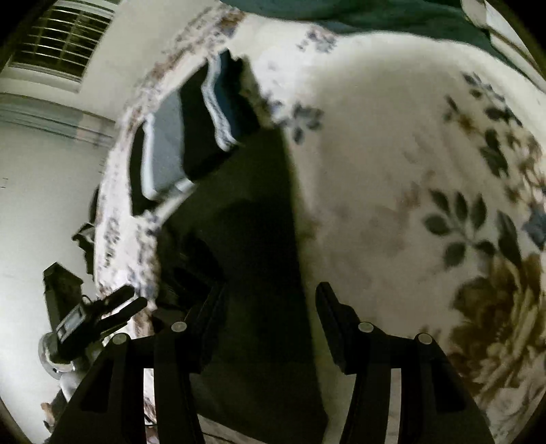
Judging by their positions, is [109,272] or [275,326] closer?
[275,326]

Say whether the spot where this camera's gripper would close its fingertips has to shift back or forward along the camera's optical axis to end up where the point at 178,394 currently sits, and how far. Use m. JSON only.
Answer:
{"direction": "back", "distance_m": 0.078}

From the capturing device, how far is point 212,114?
256 millimetres

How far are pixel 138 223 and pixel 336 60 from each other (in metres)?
0.522

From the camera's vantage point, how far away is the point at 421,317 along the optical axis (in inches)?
5.81

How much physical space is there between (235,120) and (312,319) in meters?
0.251

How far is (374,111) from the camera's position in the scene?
0.189 metres

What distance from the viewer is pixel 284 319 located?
0.213 meters

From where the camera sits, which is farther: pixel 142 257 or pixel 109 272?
pixel 109 272

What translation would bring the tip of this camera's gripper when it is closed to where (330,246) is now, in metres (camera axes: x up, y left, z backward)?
(0.024, -0.053, -0.075)

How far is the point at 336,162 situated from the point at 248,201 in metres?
0.110

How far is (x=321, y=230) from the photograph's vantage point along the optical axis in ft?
0.690

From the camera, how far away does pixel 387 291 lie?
169 millimetres

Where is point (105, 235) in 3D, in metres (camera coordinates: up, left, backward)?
(-0.005, 0.673, -0.643)

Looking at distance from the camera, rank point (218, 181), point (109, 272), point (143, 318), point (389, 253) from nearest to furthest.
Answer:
point (389, 253) < point (218, 181) < point (143, 318) < point (109, 272)

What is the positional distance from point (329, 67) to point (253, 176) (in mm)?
192

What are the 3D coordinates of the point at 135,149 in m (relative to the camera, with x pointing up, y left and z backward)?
(0.178, 0.292, -0.350)

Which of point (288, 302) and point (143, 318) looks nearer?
point (288, 302)

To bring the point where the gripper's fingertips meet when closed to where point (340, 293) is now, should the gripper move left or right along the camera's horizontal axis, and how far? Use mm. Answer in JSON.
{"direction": "right", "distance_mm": 62}

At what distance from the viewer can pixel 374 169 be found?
7.33 inches

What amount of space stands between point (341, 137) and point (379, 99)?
0.070 meters

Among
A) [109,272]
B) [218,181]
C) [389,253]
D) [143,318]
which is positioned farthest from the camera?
[109,272]

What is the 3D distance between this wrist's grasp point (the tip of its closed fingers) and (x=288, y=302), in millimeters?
94

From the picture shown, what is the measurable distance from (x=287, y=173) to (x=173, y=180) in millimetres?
185

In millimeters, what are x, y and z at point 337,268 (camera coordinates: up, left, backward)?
(-33, -60, -197)

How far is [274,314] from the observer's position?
0.714 feet

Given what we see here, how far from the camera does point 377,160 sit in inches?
7.30
